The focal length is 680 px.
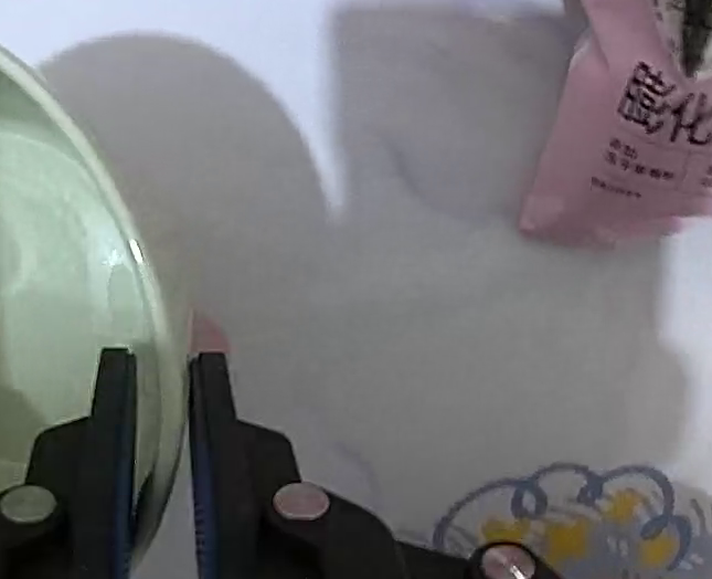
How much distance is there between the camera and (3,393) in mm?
148

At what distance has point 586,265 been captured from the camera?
0.595 ft

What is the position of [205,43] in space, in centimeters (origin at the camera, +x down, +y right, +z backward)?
(-6.9, -4.1, -17.9)

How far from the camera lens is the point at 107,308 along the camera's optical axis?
0.471ft

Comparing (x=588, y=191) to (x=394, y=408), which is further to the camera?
(x=394, y=408)

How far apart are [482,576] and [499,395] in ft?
0.377

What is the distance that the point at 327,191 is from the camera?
18.2cm

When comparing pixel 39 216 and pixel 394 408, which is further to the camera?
pixel 394 408

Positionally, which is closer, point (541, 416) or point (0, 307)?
point (0, 307)

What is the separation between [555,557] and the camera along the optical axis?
0.624ft

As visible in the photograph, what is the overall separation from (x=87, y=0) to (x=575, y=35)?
0.145 meters

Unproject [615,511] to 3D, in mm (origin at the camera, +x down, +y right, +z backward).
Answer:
(67, 82, -188)

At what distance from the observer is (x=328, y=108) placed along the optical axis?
0.590 ft

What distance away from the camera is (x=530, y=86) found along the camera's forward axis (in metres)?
0.177

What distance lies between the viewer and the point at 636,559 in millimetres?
190

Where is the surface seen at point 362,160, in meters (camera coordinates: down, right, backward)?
(-0.034, 0.002, -0.181)

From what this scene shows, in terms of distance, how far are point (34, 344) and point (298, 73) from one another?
100mm

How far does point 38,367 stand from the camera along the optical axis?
14.7cm

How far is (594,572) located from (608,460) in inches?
1.47

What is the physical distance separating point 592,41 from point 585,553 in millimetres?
143

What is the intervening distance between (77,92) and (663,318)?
0.606 ft
